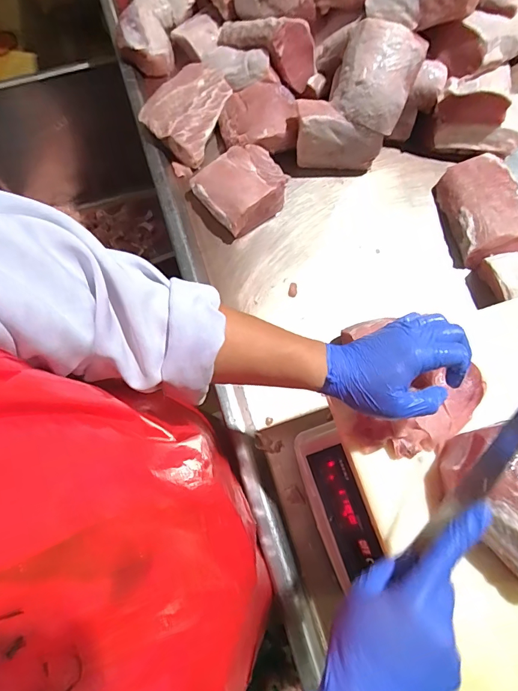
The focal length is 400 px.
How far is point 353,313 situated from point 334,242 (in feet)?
0.443

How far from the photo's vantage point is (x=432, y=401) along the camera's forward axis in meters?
0.364

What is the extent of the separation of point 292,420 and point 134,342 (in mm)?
342

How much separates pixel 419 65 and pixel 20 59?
7.636 ft

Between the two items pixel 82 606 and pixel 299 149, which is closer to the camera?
pixel 82 606

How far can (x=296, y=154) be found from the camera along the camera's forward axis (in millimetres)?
733

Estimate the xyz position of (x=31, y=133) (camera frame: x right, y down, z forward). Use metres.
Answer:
(-0.691, -0.643, 1.201)

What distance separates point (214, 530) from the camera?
32.7 centimetres

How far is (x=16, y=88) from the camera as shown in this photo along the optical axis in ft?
3.571

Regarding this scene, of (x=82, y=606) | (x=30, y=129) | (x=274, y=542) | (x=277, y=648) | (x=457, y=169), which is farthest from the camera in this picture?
(x=30, y=129)

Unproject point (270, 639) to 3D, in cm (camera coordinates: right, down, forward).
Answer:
(3.0, 74.5, 100.2)

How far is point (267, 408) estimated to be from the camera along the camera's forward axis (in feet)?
2.068

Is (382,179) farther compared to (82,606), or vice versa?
(382,179)

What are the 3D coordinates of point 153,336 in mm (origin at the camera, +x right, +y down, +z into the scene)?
(-91, -8, 341)

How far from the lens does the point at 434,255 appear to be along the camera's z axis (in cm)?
70.5

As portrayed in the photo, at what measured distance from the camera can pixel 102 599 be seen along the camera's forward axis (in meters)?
0.207

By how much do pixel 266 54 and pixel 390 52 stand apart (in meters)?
0.223

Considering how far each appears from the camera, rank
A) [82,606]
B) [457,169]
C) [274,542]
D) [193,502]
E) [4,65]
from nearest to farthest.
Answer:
[82,606] → [193,502] → [274,542] → [457,169] → [4,65]

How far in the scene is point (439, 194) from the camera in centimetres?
71.6

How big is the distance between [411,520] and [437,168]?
0.641m

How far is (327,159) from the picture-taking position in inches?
28.68

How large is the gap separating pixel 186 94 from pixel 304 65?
0.229m

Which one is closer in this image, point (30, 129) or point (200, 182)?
point (200, 182)
